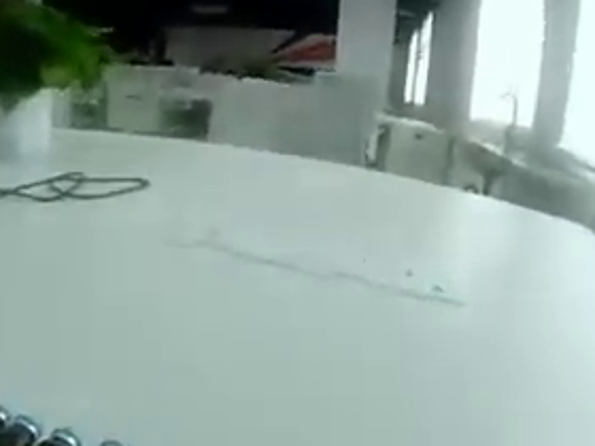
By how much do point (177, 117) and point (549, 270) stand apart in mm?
3533

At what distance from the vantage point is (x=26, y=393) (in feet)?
0.638

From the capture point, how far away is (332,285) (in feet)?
1.290

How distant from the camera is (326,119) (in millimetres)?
1512

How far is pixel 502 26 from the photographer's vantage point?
112.96 inches

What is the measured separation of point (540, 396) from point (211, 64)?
501.3 cm

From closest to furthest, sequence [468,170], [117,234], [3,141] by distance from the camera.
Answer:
[117,234]
[3,141]
[468,170]

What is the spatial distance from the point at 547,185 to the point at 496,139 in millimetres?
1355

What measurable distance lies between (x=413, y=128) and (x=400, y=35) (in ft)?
8.567

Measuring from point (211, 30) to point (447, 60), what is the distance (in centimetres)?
256.6

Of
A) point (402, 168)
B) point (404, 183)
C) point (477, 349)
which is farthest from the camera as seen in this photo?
point (402, 168)

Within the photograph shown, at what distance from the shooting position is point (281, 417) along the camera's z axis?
0.738 feet

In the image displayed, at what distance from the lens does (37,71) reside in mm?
666

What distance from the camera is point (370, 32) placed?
4.776 m

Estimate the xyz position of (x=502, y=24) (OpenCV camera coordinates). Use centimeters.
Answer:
(158.8, -146.2, 285.8)

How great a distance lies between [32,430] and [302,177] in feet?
2.237

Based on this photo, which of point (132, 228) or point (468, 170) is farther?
point (468, 170)

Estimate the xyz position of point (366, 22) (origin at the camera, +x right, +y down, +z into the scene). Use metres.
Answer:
(0.885, -2.269, 4.749)

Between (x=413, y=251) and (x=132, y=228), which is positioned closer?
(x=132, y=228)

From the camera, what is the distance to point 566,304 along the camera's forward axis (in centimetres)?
45.5

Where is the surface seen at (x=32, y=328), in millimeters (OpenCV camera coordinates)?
(-172, 68, 252)

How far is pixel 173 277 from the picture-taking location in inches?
14.14

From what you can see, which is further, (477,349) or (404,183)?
(404,183)
